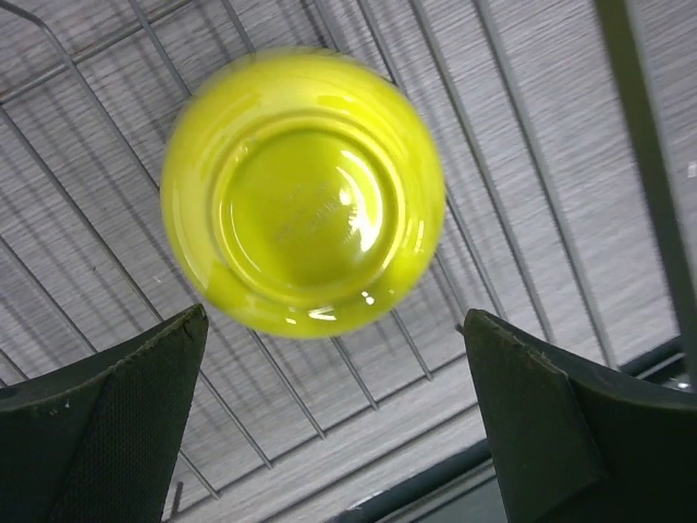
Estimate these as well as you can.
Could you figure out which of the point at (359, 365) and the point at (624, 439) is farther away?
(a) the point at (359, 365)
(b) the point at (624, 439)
(a)
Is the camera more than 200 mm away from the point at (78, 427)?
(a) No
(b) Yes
(a)
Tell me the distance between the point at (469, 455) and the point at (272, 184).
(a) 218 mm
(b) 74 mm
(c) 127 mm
(a)
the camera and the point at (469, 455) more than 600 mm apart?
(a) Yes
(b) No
(b)
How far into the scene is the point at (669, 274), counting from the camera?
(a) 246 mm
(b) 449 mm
(a)
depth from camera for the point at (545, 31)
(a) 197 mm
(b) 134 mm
(a)
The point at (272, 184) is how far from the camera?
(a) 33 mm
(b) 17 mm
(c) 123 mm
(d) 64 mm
(c)
